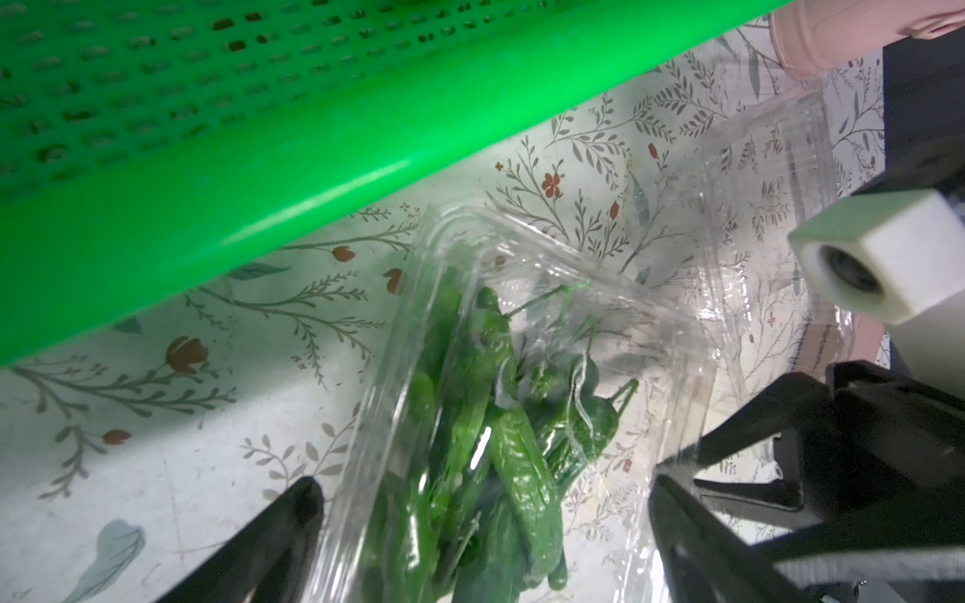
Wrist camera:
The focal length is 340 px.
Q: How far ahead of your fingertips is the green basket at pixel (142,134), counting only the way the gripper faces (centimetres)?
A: 5.6cm
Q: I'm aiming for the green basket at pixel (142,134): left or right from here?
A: Left
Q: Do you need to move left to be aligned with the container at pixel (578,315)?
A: No
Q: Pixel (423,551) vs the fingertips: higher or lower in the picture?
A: Lower
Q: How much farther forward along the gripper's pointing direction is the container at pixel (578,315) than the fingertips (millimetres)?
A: 107mm
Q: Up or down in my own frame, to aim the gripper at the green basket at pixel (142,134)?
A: Up
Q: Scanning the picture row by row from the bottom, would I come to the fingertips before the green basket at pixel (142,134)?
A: Yes
